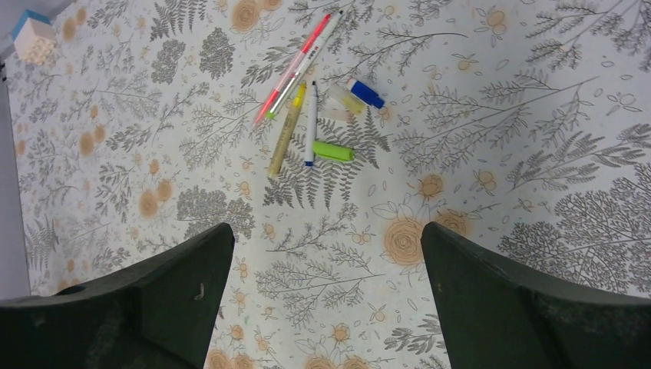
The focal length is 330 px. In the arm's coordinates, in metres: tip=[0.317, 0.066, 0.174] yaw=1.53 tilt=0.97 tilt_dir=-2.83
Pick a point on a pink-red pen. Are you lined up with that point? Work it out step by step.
Pink-red pen: at (299, 57)
Going straight down, the gripper lands at: (413, 209)
Gap right in the picture: about -0.114 m
Gap up in the picture: about 0.156 m
Picture right, in the arm's axes = (cos(yaw), sin(yaw)) = (cos(1.53), sin(1.53)) = (0.041, 0.999)
Picture up, in the arm's axes = (-sin(yaw), cos(yaw)) = (-0.999, 0.041)
Move = gap right * picture right + gap up * picture up = -0.114 * (0.041, 0.999) + 0.156 * (-0.999, 0.041) = (-0.161, -0.107) m
New position = tip + move = (0.317, 0.066) + (-0.161, -0.107) = (0.156, -0.041) m
Length of the move = sqrt((-0.161)^2 + (-0.107)^2) = 0.193 m
Lined up (within 0.02 m)? 0.193 >= 0.02, so no
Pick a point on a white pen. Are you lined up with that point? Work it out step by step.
White pen: at (310, 136)
Going straight down, the gripper lands at: (413, 209)
Gap right in the picture: about -0.102 m
Gap up in the picture: about 0.073 m
Picture right, in the arm's axes = (cos(yaw), sin(yaw)) = (cos(1.53), sin(1.53)) = (0.041, 0.999)
Picture up, in the arm's axes = (-sin(yaw), cos(yaw)) = (-0.999, 0.041)
Move = gap right * picture right + gap up * picture up = -0.102 * (0.041, 0.999) + 0.073 * (-0.999, 0.041) = (-0.077, -0.099) m
New position = tip + move = (0.317, 0.066) + (-0.077, -0.099) = (0.240, -0.033) m
Length of the move = sqrt((-0.077)^2 + (-0.099)^2) = 0.125 m
Lined up (within 0.02 m)? 0.125 >= 0.02, so no
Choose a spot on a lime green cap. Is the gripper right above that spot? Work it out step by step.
Lime green cap: at (335, 153)
Going straight down, the gripper lands at: (413, 209)
Gap right in the picture: about -0.073 m
Gap up in the picture: about 0.053 m
Picture right, in the arm's axes = (cos(yaw), sin(yaw)) = (cos(1.53), sin(1.53)) = (0.041, 0.999)
Picture up, in the arm's axes = (-sin(yaw), cos(yaw)) = (-0.999, 0.041)
Move = gap right * picture right + gap up * picture up = -0.073 * (0.041, 0.999) + 0.053 * (-0.999, 0.041) = (-0.056, -0.071) m
New position = tip + move = (0.317, 0.066) + (-0.056, -0.071) = (0.261, -0.005) m
Length of the move = sqrt((-0.056)^2 + (-0.071)^2) = 0.090 m
Lined up (within 0.02 m)? 0.090 >= 0.02, so no
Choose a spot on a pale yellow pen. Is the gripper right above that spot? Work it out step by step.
Pale yellow pen: at (295, 111)
Going straight down, the gripper lands at: (413, 209)
Gap right in the picture: about -0.120 m
Gap up in the picture: about 0.100 m
Picture right, in the arm's axes = (cos(yaw), sin(yaw)) = (cos(1.53), sin(1.53)) = (0.041, 0.999)
Picture up, in the arm's axes = (-sin(yaw), cos(yaw)) = (-0.999, 0.041)
Move = gap right * picture right + gap up * picture up = -0.120 * (0.041, 0.999) + 0.100 * (-0.999, 0.041) = (-0.105, -0.116) m
New position = tip + move = (0.317, 0.066) + (-0.105, -0.116) = (0.212, -0.050) m
Length of the move = sqrt((-0.105)^2 + (-0.116)^2) = 0.156 m
Lined up (within 0.02 m)? 0.156 >= 0.02, so no
